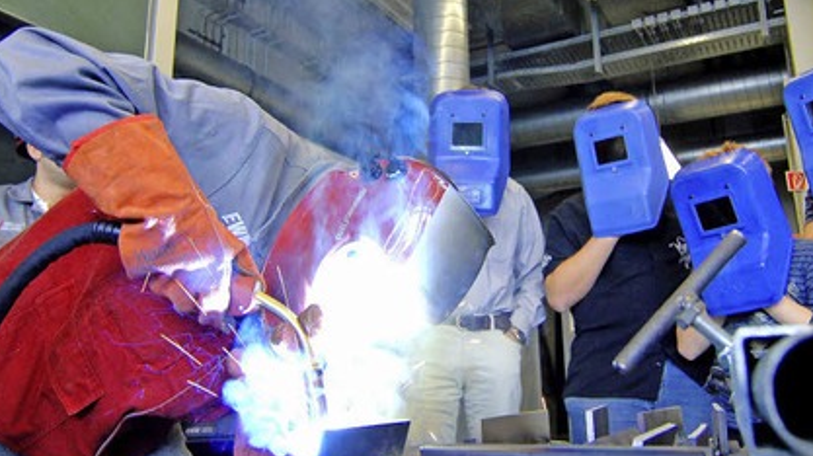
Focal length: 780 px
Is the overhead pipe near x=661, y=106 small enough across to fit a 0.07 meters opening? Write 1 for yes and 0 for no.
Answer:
0
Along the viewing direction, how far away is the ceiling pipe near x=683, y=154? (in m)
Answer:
4.6 meters
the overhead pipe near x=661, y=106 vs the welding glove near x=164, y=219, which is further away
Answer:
the overhead pipe
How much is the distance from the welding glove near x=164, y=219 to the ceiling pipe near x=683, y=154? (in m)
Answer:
4.2 meters
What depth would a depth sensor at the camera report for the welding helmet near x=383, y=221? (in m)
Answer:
1.1 meters
